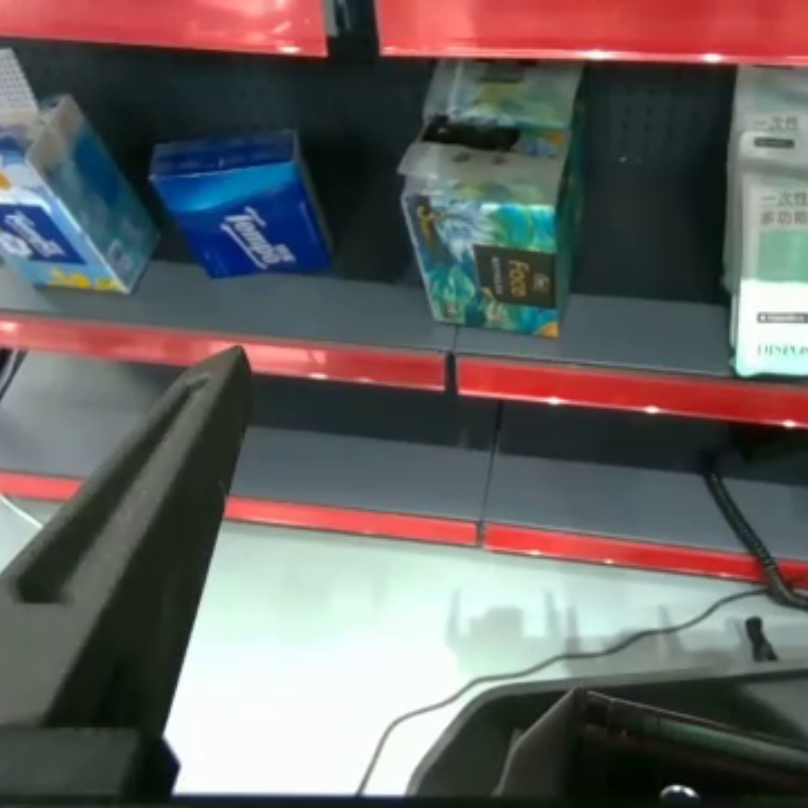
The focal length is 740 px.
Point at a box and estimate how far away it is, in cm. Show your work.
Pixel: (230, 180)
Edges: (173, 214), (316, 199)
Size in pixels = sqrt((316 - 173)^2 + (214 - 199)^2) = 144 px
True size: about 14.6 cm
Distance = focal length * true size / size in pixels = 740 * 14.6 / 144 = 75.0 cm
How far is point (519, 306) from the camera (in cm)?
71.7
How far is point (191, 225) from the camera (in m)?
0.76
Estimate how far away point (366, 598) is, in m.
1.17
